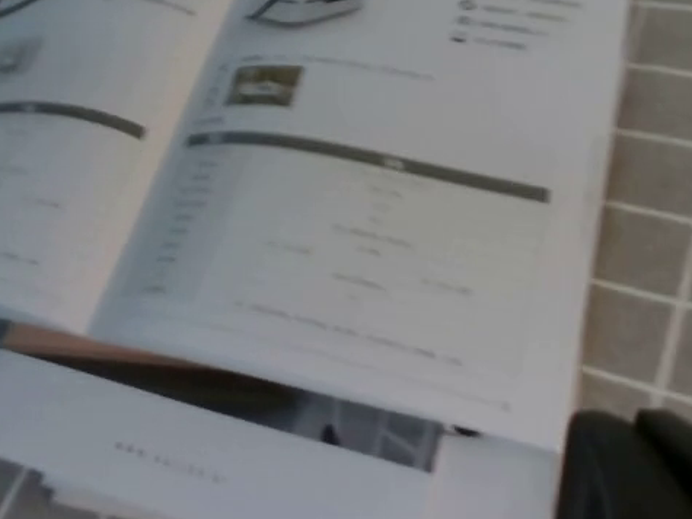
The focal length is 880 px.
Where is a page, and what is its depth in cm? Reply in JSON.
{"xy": [369, 231], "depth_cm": 39.1}
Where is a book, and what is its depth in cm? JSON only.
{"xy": [287, 147], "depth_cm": 42.2}
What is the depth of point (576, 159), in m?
0.391
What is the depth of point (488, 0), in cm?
44.6
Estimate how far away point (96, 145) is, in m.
0.451
